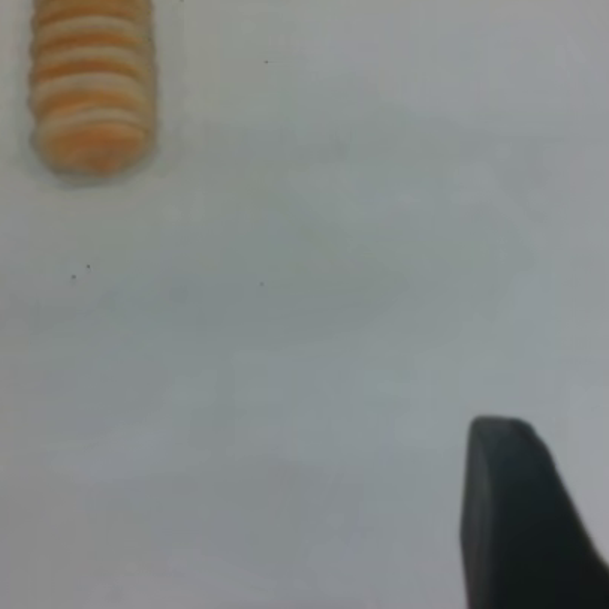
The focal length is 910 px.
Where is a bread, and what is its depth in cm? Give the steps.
Position in the image: (93, 44)
Opposite edges: (32, 53), (153, 53)
Size in pixels = 153 − 32 = 121 px
Actual size ≈ 6.2 cm
Distance from the camera = focal length × actual size / size in pixels = 910 × 6.2 / 121 = 46.6 cm
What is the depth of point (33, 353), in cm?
44.1
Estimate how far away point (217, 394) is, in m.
0.44
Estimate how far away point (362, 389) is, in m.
0.44
